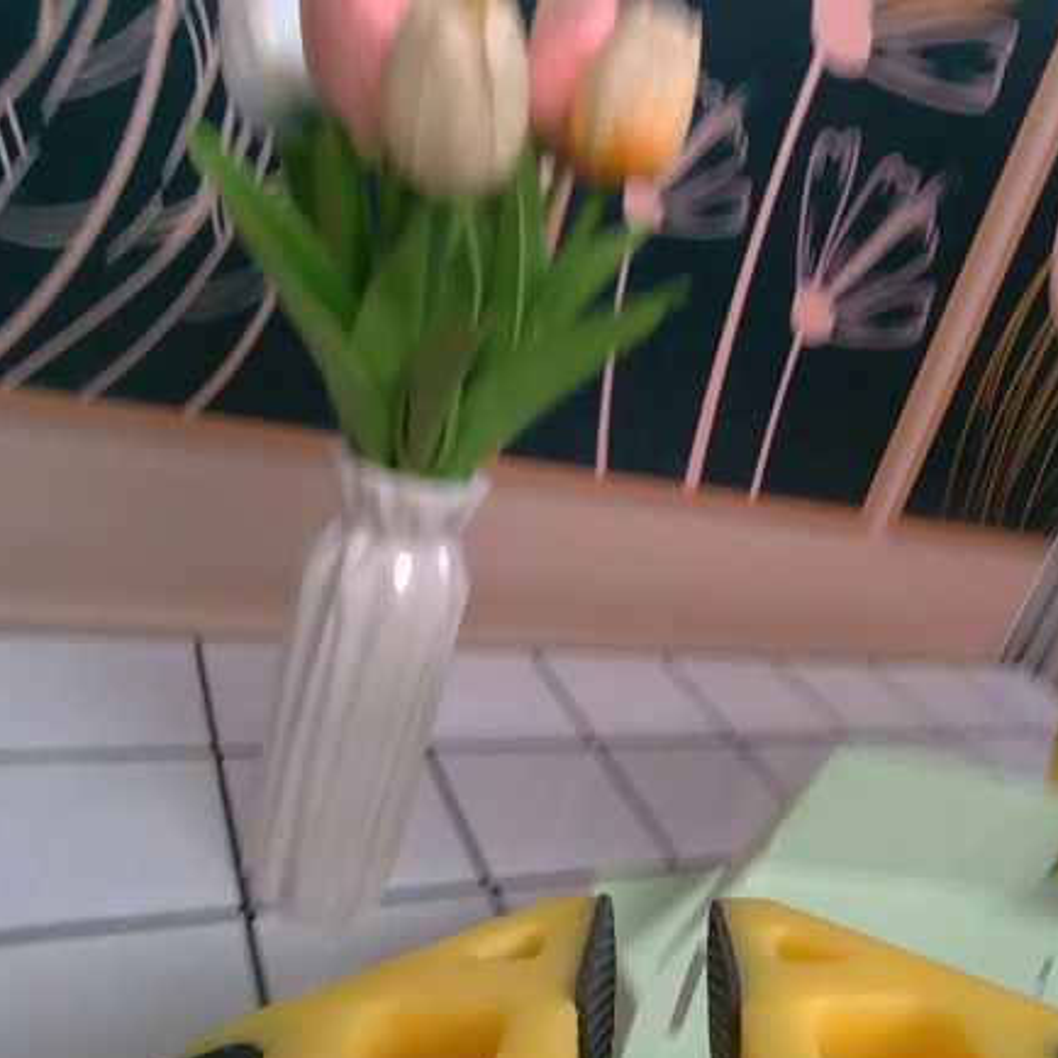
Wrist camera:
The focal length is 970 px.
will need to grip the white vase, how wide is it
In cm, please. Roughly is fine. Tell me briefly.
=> Looks like 5 cm.
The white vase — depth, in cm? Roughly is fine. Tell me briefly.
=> 31 cm.
